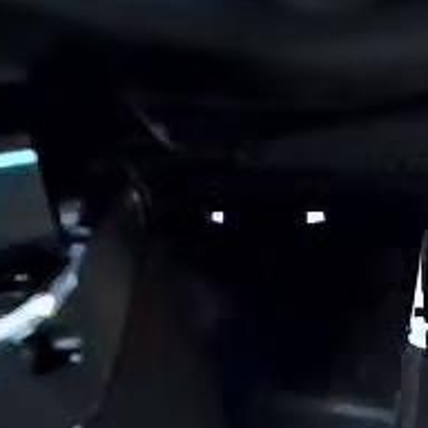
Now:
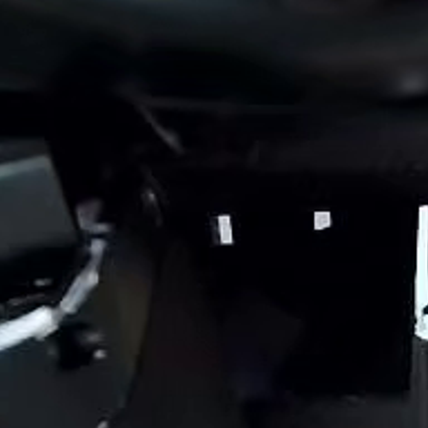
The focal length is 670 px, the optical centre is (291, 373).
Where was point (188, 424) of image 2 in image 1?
on the gripper
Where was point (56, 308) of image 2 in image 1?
moved
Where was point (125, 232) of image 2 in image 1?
on the gripper
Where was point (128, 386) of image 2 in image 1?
on the gripper
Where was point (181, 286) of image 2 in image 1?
on the gripper
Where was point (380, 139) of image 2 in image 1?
on the gripper
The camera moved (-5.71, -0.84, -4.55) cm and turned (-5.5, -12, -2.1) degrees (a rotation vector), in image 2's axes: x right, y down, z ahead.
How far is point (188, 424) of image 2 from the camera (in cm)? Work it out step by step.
In image 1: it moves with the camera, so can't triangulate
Estimated depth: about 7.6 cm
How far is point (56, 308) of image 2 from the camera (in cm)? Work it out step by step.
In image 1: it moved, so can't triangulate
Estimated depth: about 6.3 cm
